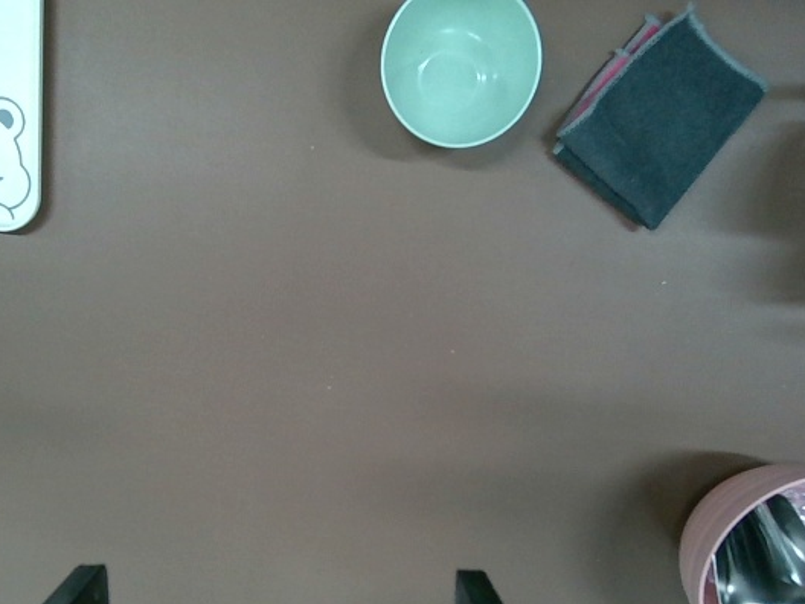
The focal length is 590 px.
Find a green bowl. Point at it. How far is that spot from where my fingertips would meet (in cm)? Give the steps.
Where the fingertips would meet: at (286, 583), depth: about 16.4 cm
Green bowl: at (462, 60), depth: about 47.4 cm
Ahead = object depth - fingertip depth = 47.4 - 16.4 = 31.0 cm
Right of the fingertips: about 12.2 cm
Down from the fingertips: about -30.9 cm
Straight-line distance = sqrt(ahead^2 + right^2 + down^2) = sqrt(31.0^2 + 12.2^2 + (-30.9)^2) = 45.4 cm
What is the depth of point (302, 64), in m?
0.49
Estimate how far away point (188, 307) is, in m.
0.54
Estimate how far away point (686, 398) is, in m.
0.55
